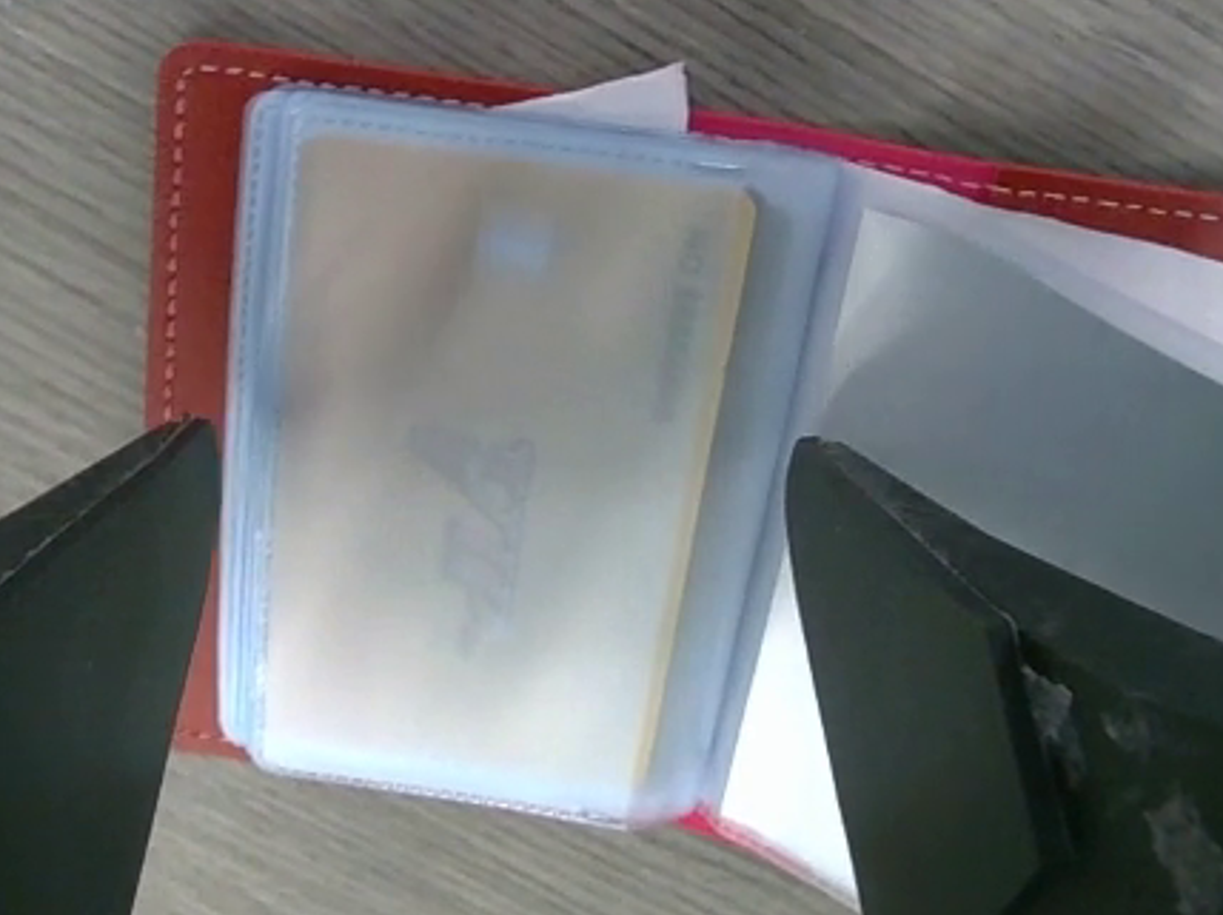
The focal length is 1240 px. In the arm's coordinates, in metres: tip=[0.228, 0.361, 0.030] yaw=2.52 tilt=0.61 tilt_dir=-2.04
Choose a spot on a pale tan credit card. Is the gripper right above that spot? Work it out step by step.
Pale tan credit card: pixel (511, 300)
Going straight down, the gripper lands at: (494, 448)
Error right in the image ≈ 0.001 m
Error up in the image ≈ 0.019 m
Image right, in the arm's axes = (cos(yaw), sin(yaw)) = (cos(2.52), sin(2.52)) = (-0.813, 0.582)
Image up, in the arm's axes = (-sin(yaw), cos(yaw)) = (-0.582, -0.813)
Move = error right × image right + error up × image up = 0.001 × (-0.813, 0.582) + 0.019 × (-0.582, -0.813) = (-0.012, -0.015) m
Target = tip + move = (0.228, 0.361) + (-0.012, -0.015) = (0.216, 0.346) m
Distance to move = √((-0.012)² + (-0.015)²) = 0.019 m
Lined up (within 0.02 m)? 0.019 < 0.02, so yes
